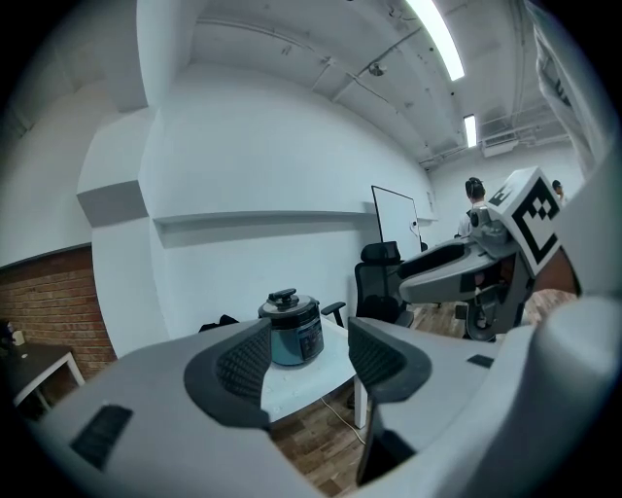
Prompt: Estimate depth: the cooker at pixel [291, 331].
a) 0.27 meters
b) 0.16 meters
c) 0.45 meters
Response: c

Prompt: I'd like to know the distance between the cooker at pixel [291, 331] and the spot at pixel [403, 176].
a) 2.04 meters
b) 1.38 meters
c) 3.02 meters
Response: c

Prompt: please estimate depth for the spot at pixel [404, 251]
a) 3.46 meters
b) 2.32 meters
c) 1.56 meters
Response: c

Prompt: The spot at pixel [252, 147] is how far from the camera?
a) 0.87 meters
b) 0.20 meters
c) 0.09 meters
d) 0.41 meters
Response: a

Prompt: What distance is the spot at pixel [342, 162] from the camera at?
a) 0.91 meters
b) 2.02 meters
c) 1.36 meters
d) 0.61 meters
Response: c

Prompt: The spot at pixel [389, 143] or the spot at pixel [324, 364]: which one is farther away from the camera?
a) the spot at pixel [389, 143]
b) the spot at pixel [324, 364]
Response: a

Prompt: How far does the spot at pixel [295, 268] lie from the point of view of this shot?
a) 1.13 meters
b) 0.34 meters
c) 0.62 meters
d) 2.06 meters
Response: a

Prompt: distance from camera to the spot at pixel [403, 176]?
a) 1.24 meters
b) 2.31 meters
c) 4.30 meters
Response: b

